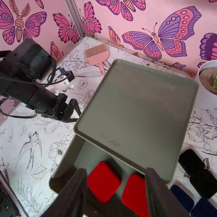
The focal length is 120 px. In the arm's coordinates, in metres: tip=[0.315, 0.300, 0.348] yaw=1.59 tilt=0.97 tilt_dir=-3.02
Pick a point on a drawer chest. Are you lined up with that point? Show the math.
Drawer chest: at (136, 105)
Where the gripper would land, going straight down: (129, 176)
Error right in the image ≈ 0.024 m
Error up in the image ≈ 0.126 m
Image right, in the arm's axes = (cos(yaw), sin(yaw)) = (cos(1.59), sin(1.59)) = (-0.019, 1.000)
Image up, in the arm's axes = (-sin(yaw), cos(yaw)) = (-1.000, -0.019)
Move = error right * image right + error up * image up = 0.024 * (-0.019, 1.000) + 0.126 * (-1.000, -0.019) = (-0.126, 0.022) m
Goal = tip + move = (0.315, 0.300) + (-0.126, 0.022) = (0.189, 0.322) m
Distance to move = sqrt((-0.126)^2 + 0.022^2) = 0.128 m
Lined up (within 0.02 m)? 0.128 >= 0.02, so no
